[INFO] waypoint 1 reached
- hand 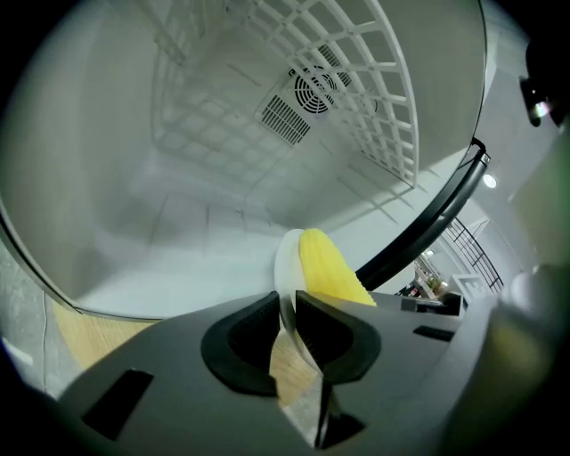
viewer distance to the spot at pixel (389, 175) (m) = 0.22
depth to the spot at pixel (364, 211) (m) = 0.25
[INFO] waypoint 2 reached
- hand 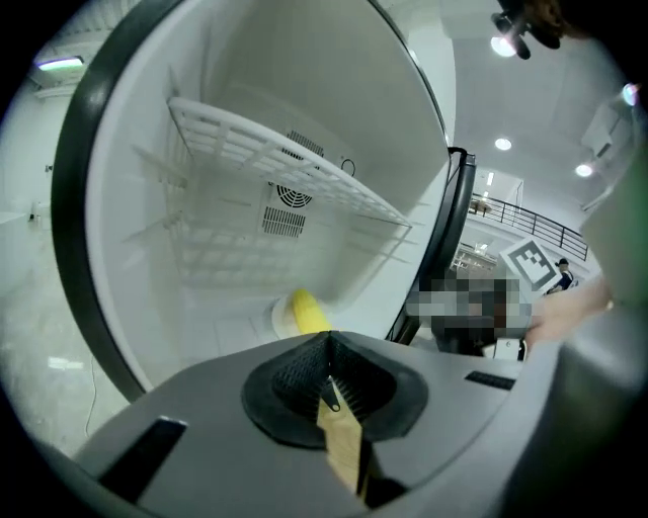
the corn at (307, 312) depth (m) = 0.27
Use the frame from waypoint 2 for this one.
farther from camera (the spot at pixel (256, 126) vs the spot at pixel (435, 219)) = spot at pixel (435, 219)
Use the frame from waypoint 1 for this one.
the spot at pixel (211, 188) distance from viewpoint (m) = 0.22
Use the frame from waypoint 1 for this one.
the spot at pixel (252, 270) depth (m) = 0.17
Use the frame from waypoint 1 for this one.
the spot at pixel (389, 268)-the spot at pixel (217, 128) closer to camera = spot at pixel (217, 128)
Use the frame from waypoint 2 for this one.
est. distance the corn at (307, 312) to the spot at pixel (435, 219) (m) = 0.30
